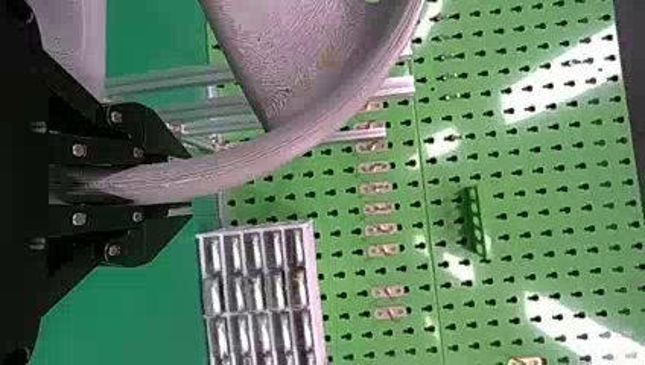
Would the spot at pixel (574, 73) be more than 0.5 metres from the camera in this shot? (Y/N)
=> Y.
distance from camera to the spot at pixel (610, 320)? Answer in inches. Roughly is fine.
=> 30 inches, roughly.
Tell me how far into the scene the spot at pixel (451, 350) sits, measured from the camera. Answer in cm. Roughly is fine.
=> Its depth is about 77 centimetres.
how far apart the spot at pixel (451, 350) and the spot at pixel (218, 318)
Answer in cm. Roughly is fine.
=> About 54 centimetres apart.
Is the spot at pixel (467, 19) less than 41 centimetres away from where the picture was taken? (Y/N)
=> N.
